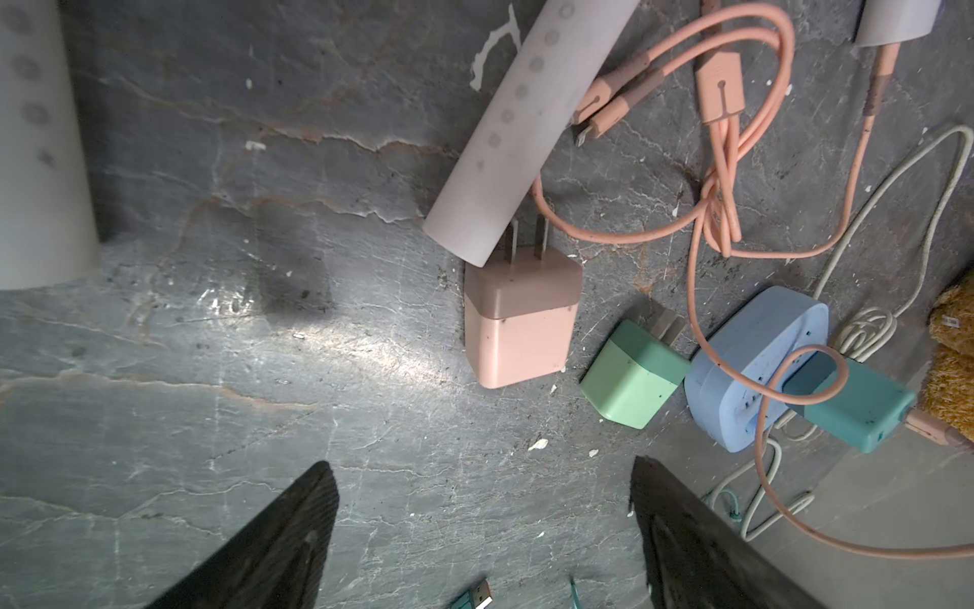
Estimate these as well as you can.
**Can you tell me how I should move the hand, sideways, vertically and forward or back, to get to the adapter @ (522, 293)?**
right: 13 mm / up: 34 mm / forward: 44 mm

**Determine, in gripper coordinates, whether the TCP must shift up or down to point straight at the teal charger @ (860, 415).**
down

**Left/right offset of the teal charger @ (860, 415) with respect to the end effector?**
right: 221 mm

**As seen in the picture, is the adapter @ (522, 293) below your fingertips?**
no

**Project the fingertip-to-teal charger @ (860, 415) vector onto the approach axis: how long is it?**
86 mm

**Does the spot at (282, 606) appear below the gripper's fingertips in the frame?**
yes

